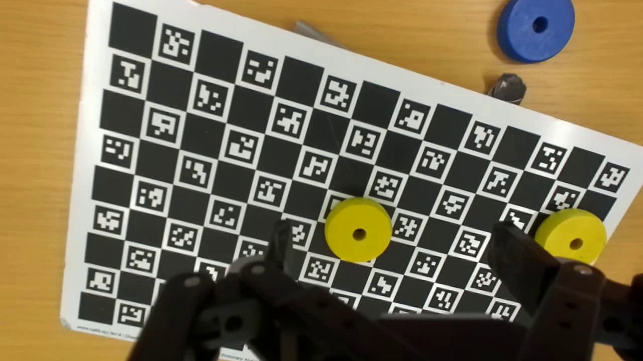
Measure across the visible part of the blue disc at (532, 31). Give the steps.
Actual size ≈ 3.8 cm
Endpoints: (497, 31), (572, 31)
Size in the image = 572 − 497 = 75 px
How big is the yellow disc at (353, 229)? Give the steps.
Actual size ≈ 3.7 cm
Endpoints: (324, 229), (391, 229)
Size in the image = 391 − 324 = 67 px
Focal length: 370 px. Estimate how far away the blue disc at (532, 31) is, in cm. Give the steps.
Distance from the camera = focal length × actual size ÷ size in the image = 370 × 3.8 ÷ 75 = 18.7 cm
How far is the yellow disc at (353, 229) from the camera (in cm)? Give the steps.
Distance from the camera = focal length × actual size ÷ size in the image = 370 × 3.7 ÷ 67 = 20.4 cm
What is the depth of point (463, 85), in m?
0.206
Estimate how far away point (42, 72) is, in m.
0.191
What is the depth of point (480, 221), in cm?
21.3
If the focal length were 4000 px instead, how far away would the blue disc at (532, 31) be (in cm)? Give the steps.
Distance from the camera = focal length × actual size ÷ size in the image = 4000 × 3.8 ÷ 75 = 202.7 cm
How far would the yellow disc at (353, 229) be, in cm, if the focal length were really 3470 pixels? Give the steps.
Distance from the camera = focal length × actual size ÷ size in the image = 3470 × 3.7 ÷ 67 = 191.6 cm
